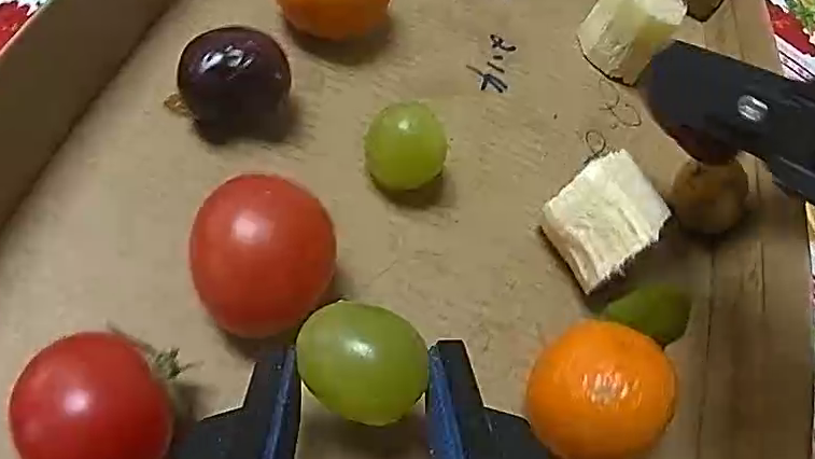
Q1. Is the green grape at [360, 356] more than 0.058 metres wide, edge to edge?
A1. no

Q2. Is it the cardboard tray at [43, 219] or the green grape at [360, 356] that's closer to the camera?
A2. That's the green grape.

